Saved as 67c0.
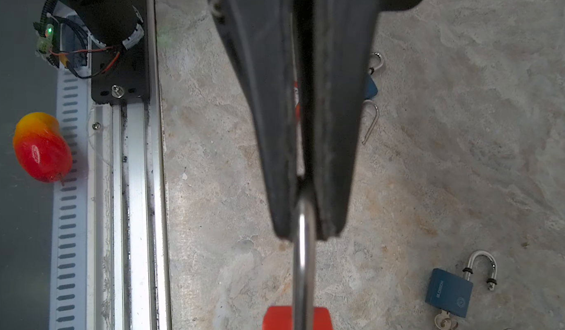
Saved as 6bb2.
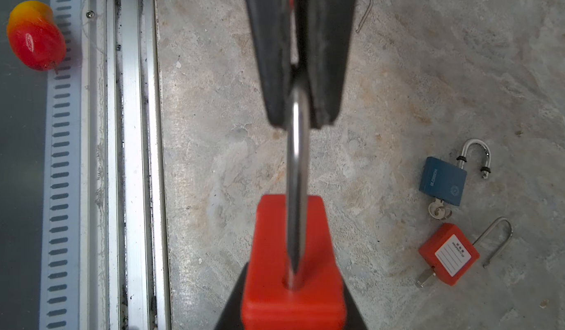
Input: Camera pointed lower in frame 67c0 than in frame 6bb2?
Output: No.
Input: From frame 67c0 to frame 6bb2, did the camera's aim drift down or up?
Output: Down.
